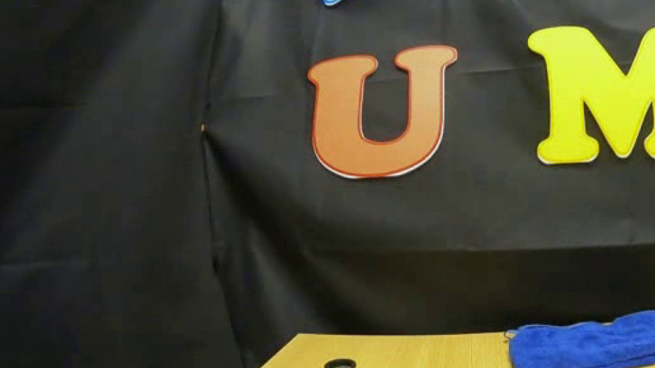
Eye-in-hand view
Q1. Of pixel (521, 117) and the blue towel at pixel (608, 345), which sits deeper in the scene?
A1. Pixel (521, 117).

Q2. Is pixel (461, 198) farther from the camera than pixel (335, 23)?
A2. No.

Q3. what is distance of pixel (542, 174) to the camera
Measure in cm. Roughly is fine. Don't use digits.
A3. Sixty-two centimetres.

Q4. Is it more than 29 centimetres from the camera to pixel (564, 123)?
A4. Yes.

